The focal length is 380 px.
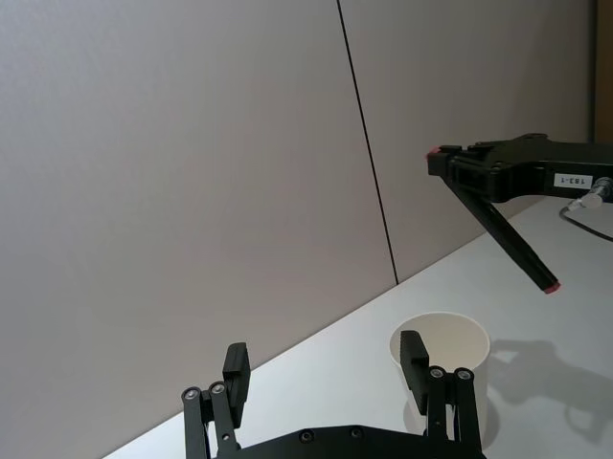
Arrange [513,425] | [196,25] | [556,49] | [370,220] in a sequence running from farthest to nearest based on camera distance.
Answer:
[556,49] → [370,220] → [196,25] → [513,425]

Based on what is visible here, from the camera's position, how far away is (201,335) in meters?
0.489

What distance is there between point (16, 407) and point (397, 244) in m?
0.534

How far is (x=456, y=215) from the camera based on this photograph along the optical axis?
669 mm

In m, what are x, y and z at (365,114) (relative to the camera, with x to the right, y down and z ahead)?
(0.082, -0.157, 0.540)

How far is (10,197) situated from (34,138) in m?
0.063

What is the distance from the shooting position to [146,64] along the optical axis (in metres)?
0.400

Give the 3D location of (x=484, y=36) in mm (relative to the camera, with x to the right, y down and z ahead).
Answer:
(286, -305, 608)

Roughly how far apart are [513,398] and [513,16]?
1.953 ft

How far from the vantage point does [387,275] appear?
61.9 centimetres

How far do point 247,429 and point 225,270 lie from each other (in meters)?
0.190

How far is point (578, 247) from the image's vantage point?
610 mm

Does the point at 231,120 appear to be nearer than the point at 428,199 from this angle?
Yes

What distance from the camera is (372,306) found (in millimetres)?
592

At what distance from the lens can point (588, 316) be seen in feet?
1.547

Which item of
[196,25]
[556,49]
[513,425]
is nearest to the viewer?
[513,425]

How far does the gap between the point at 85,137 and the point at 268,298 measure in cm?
29.6

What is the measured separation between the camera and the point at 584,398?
1.227 ft

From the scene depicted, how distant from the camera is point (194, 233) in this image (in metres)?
0.461

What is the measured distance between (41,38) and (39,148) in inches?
4.07

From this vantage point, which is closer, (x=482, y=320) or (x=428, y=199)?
(x=482, y=320)

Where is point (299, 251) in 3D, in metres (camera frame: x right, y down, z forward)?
(-0.012, 0.038, 0.533)

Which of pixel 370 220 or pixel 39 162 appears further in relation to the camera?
pixel 370 220
